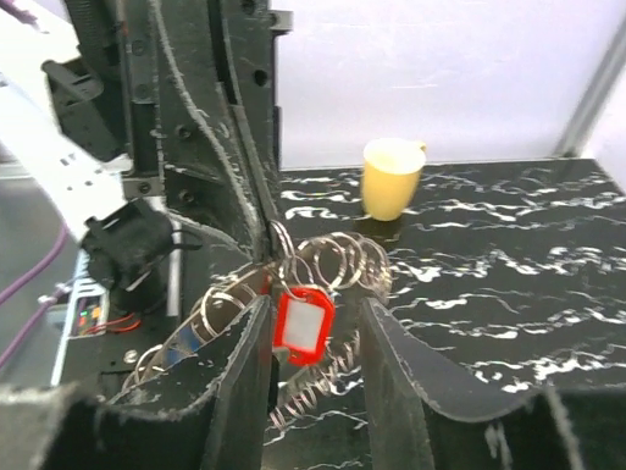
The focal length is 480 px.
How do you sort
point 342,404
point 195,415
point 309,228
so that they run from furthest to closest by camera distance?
point 309,228, point 342,404, point 195,415

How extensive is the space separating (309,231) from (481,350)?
0.28 metres

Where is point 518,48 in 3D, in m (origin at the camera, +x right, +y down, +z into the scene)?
(0.331, -0.301, 0.767)

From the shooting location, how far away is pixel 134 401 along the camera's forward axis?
0.234 ft

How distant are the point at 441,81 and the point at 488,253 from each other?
0.30 metres

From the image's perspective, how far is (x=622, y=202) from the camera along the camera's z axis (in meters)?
0.80

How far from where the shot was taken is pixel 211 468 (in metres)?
0.06

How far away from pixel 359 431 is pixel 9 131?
1.499 ft

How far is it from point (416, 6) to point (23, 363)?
0.69 m

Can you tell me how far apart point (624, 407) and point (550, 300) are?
2.234ft

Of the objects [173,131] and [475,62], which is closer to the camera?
[173,131]

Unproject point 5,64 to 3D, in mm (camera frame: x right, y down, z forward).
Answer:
(-238, -132, 373)

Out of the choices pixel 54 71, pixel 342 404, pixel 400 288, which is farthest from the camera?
pixel 400 288

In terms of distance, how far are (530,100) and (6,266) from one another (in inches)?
33.88

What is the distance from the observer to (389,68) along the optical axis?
2.504 ft

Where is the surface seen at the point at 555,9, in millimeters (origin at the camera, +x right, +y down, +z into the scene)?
(373, -347, 728)

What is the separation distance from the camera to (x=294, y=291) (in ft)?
0.58

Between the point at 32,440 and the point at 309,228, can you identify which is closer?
the point at 32,440

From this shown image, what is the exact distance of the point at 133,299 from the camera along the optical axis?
54.6 cm

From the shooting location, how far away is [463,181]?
2.650ft

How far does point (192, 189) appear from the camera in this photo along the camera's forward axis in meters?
0.22

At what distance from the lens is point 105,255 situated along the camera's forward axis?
1.561 feet
